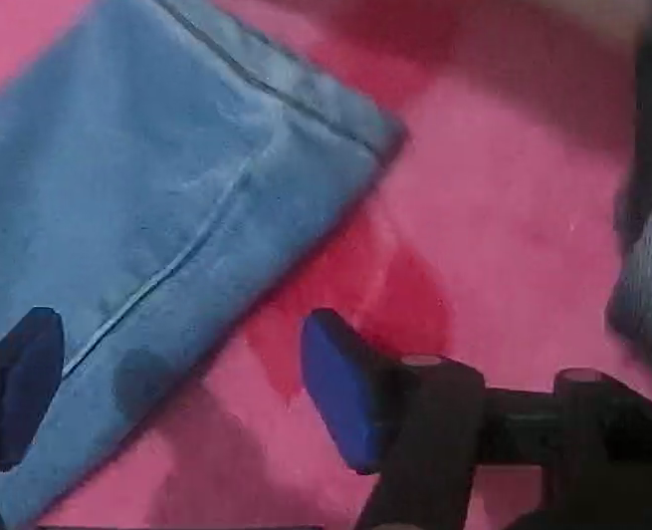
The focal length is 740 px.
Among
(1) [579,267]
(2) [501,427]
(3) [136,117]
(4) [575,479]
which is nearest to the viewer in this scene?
(4) [575,479]

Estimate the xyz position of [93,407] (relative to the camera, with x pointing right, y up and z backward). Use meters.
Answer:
(-0.058, -0.038, -0.181)

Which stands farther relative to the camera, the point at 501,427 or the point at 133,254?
the point at 133,254

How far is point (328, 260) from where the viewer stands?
17.8 centimetres

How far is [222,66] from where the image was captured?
0.200 meters

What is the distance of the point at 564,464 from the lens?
7.9 centimetres

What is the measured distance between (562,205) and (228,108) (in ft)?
0.302

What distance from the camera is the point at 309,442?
0.539ft

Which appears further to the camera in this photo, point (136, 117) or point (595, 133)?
point (136, 117)

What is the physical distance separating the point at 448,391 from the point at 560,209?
0.261ft

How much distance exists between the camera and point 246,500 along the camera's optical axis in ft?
0.538

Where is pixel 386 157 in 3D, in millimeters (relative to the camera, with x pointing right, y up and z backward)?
(15, 26, -180)

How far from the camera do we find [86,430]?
0.591 ft

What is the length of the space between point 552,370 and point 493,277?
2.5 centimetres

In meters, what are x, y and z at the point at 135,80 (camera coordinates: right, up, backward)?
(-0.056, 0.055, -0.212)

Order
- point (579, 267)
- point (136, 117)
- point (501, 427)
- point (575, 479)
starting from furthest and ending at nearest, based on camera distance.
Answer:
1. point (136, 117)
2. point (579, 267)
3. point (501, 427)
4. point (575, 479)

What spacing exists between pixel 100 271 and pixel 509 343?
11.0 cm

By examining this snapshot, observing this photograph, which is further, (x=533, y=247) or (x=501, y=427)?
(x=533, y=247)

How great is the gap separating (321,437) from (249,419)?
0.72 inches

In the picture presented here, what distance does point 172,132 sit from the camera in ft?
0.665

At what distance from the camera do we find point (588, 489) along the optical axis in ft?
0.235

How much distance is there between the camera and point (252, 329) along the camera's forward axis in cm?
17.9

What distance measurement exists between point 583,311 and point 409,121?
0.211 feet
